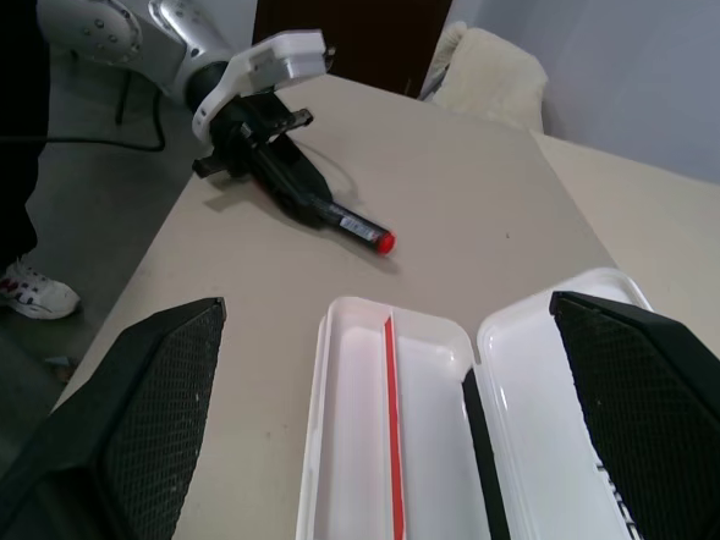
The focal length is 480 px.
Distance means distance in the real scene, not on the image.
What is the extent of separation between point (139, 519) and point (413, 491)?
0.649 feet

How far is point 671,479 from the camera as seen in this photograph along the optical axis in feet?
0.220

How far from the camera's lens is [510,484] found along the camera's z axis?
230 mm

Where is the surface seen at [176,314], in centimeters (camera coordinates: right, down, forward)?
(-3.2, 0.8, 8.3)

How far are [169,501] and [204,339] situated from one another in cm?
2.9

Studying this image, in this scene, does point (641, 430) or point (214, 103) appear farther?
point (214, 103)

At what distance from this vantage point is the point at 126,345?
7.0 centimetres

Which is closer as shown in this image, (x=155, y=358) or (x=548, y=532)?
(x=155, y=358)

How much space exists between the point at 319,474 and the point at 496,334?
0.134 m

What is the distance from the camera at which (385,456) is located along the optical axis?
245mm

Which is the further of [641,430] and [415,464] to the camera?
[415,464]

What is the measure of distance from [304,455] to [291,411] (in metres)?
0.030

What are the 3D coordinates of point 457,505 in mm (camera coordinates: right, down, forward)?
(49, 118, 239)

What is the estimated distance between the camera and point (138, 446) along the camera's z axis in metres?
0.063

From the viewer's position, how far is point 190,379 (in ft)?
0.264

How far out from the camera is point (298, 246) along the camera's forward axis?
1.180 ft

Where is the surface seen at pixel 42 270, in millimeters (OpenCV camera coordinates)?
(-697, 1, 1035)

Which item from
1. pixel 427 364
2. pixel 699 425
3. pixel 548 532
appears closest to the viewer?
pixel 699 425

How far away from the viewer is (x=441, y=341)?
31.4cm

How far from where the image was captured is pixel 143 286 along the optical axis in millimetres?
294

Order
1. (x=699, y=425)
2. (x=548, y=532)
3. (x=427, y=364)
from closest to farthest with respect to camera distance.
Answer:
(x=699, y=425) → (x=548, y=532) → (x=427, y=364)

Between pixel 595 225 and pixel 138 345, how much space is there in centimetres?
56.2

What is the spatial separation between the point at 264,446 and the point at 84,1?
318 mm
